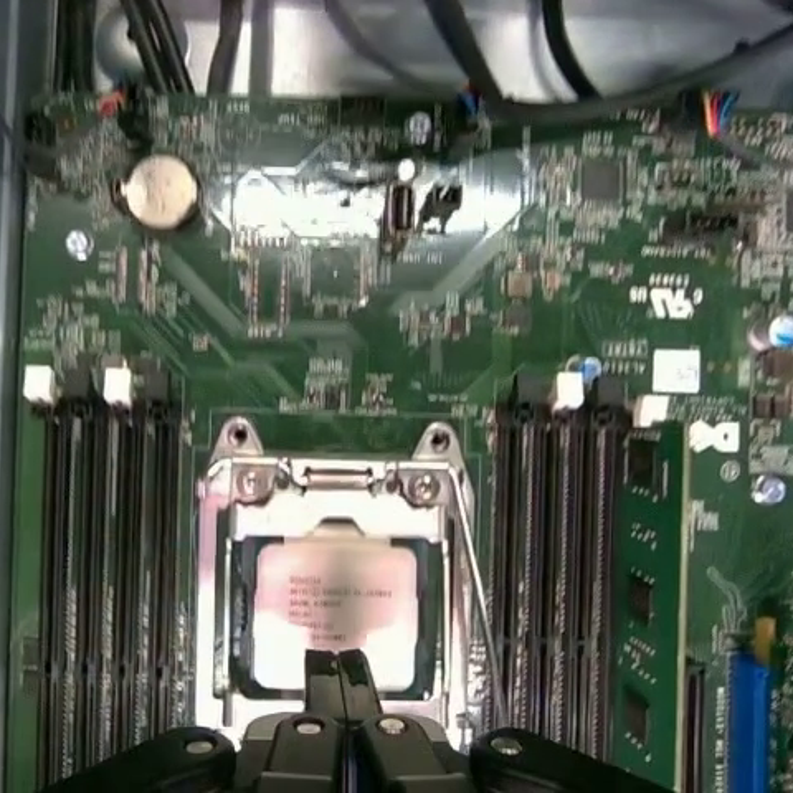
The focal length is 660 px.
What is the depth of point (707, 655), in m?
0.181
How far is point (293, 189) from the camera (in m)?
0.184
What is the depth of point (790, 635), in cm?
16.4
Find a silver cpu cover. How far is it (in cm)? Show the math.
Position in the image: (327, 554)
Edges: (198, 578), (477, 585)
Size in the image = √((477 - 198)² + (585 - 578)²) = 279 px
Physical size ≈ 7.6 cm
Depth = focal length · physical size / size in the image = 660 · 7.6 / 279 = 18.0 cm
